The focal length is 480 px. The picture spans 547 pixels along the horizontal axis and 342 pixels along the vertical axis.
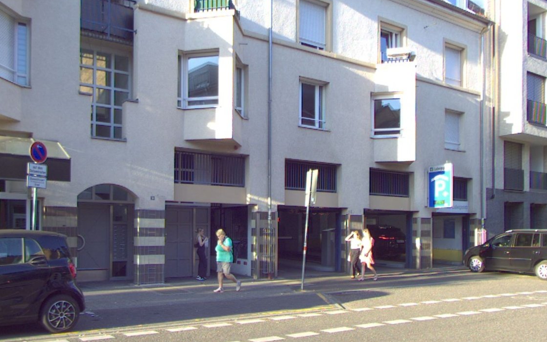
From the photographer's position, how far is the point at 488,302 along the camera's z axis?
35.3 feet

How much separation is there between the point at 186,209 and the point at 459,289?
8.21 m

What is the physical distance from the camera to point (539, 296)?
11972 millimetres

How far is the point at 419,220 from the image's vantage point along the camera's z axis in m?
20.3

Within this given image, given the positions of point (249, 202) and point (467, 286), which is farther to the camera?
point (249, 202)

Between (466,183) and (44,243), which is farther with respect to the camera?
(466,183)

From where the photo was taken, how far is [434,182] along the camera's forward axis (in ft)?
66.0

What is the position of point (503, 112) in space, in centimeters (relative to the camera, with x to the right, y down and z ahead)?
(1039, -247, 2393)

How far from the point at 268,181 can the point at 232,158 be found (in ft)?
6.37

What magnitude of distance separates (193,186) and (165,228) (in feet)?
5.93

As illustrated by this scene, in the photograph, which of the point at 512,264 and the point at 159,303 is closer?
the point at 159,303

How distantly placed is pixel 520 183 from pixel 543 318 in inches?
719

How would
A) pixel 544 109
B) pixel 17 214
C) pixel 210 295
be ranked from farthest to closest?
pixel 544 109 → pixel 17 214 → pixel 210 295

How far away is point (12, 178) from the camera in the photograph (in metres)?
11.3

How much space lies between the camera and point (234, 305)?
9.77 metres

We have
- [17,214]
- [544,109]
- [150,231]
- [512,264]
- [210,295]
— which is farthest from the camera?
[544,109]

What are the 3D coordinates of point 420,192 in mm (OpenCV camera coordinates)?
(5866, 885, 20444)

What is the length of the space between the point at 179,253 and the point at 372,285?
5955 mm

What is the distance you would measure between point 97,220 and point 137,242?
1726 millimetres

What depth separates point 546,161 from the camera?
27.0 m

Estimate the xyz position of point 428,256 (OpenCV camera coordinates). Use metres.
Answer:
(6.31, 3.42, 20.59)

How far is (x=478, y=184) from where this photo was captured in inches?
902

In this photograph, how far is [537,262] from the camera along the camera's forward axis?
1742 cm
